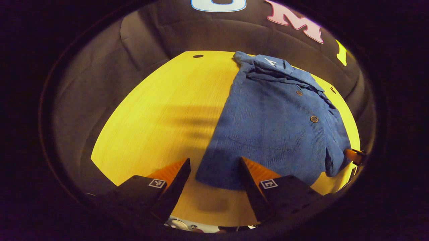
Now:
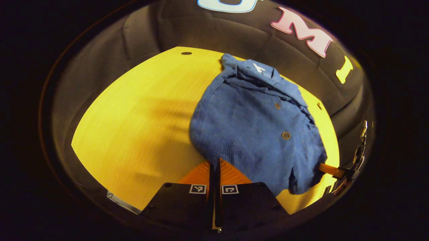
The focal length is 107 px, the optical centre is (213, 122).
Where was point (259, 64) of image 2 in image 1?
[270, 58]
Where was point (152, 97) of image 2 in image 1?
[178, 100]
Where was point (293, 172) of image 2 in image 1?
[328, 152]
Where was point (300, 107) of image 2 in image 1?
[318, 93]
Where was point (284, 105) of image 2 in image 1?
[304, 92]
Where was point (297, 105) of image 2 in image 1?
[315, 91]
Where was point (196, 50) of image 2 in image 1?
[206, 52]
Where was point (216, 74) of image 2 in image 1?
[235, 71]
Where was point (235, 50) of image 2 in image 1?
[243, 48]
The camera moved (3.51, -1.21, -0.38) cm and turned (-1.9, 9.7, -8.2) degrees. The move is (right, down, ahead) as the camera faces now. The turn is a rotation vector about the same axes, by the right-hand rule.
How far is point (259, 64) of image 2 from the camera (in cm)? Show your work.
In image 1: (270, 58)
Lens distortion: too large to triangulate
Depth ≈ 44.4 cm
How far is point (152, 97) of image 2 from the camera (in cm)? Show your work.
In image 1: (178, 100)
Lens distortion: too large to triangulate
Depth ≈ 21.2 cm
